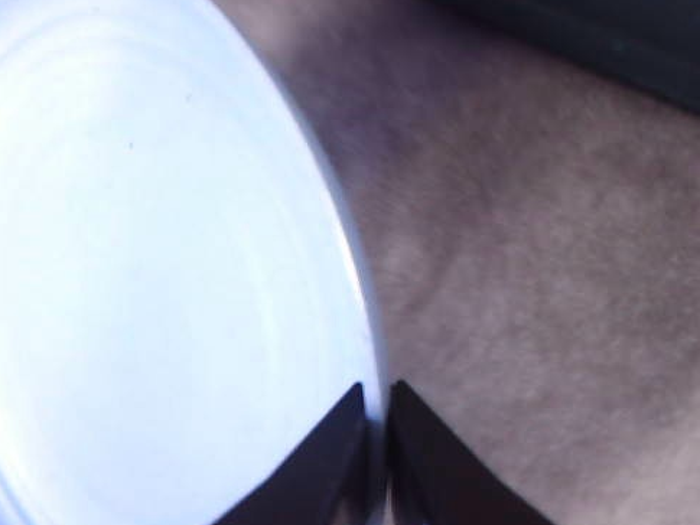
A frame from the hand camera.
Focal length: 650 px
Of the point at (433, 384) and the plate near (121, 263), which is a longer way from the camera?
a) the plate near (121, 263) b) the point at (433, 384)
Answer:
b
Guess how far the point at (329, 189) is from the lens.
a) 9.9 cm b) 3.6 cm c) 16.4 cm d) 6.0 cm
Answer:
a
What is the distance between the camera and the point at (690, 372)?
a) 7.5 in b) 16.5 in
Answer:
a
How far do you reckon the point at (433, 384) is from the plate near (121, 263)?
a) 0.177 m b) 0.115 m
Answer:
b
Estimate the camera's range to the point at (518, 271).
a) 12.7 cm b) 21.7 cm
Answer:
b
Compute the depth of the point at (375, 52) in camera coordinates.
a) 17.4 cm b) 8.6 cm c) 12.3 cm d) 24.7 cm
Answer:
d
